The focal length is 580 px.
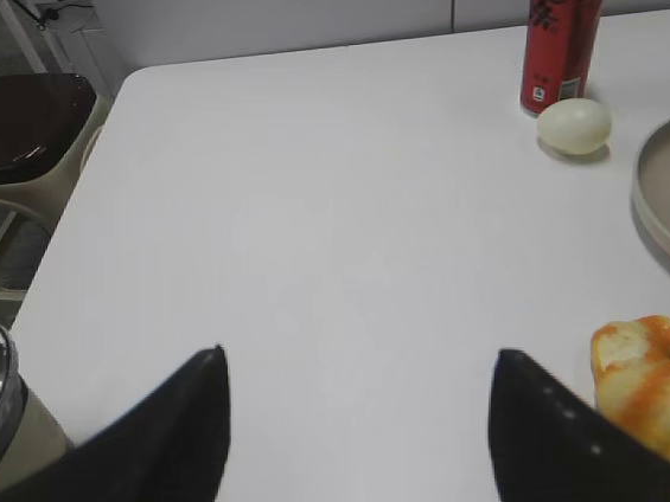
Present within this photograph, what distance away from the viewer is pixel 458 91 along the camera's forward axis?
563 mm

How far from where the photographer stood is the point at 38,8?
933mm

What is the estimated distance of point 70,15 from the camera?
93.0cm

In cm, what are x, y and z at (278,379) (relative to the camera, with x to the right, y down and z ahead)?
(-3.7, 8.4, 38.3)

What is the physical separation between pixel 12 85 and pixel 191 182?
74.5 cm

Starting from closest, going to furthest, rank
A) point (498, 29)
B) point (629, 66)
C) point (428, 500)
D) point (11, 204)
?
1. point (428, 500)
2. point (629, 66)
3. point (498, 29)
4. point (11, 204)

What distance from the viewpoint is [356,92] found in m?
0.587

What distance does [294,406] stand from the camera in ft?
1.210

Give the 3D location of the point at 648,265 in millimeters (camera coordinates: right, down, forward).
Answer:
(213, 10, 398)

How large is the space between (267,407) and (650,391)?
0.709ft

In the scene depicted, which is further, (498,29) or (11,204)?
(11,204)

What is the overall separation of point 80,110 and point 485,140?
0.756m

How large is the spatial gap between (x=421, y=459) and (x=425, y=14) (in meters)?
0.481

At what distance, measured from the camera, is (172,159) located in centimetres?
55.6

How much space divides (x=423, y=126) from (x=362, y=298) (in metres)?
0.202

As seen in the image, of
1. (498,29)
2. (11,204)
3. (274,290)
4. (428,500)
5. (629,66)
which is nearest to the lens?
(428,500)

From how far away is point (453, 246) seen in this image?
433 mm

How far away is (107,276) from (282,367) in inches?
6.90

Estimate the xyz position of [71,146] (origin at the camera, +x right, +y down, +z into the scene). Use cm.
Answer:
(-43.3, -17.3, 97.1)

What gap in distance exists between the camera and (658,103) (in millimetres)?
511

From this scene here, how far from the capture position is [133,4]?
62.8 cm

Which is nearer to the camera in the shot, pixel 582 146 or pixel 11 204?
pixel 582 146

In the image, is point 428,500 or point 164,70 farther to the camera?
point 164,70
